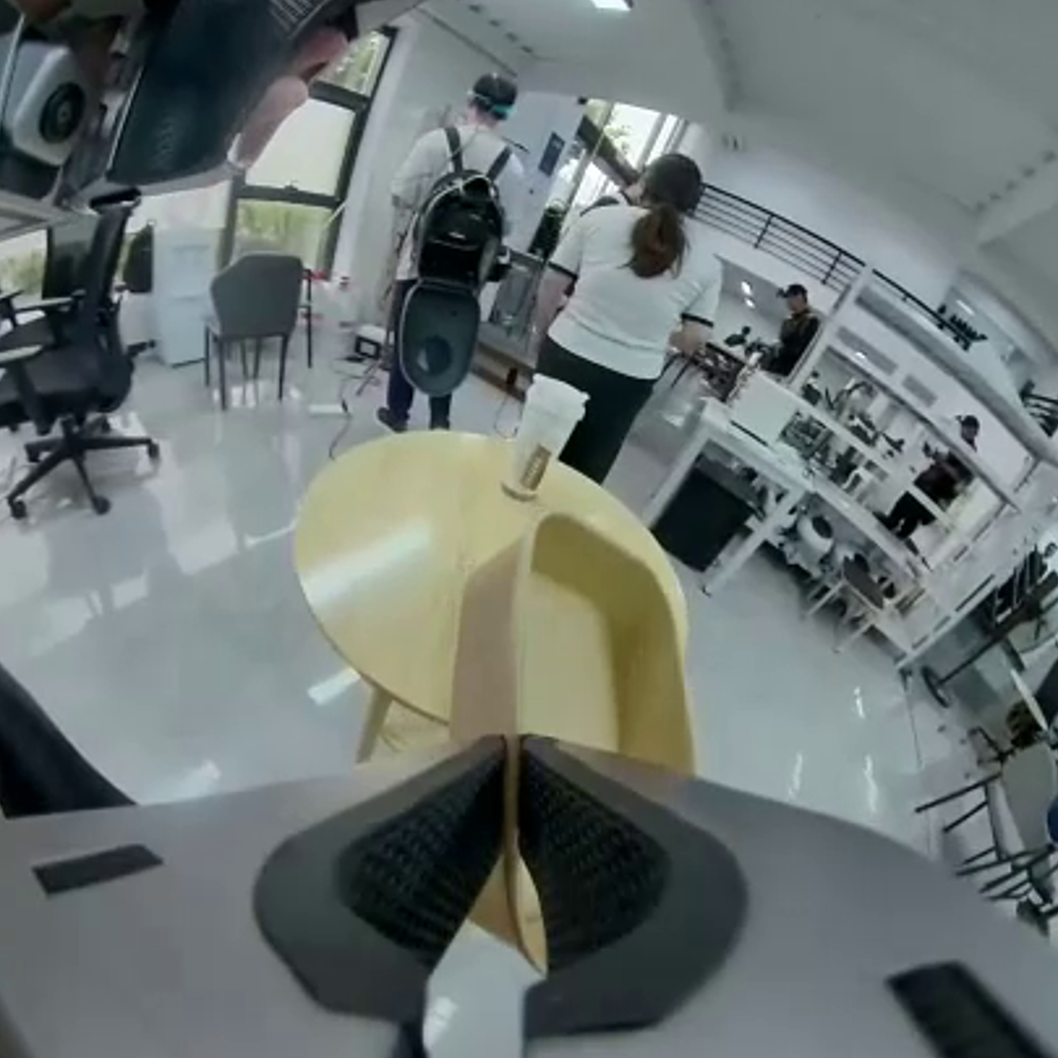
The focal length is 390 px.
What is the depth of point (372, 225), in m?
2.501
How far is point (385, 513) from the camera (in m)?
0.531
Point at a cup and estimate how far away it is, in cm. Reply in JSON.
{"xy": [555, 406], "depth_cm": 54.8}
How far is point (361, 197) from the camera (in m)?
2.333
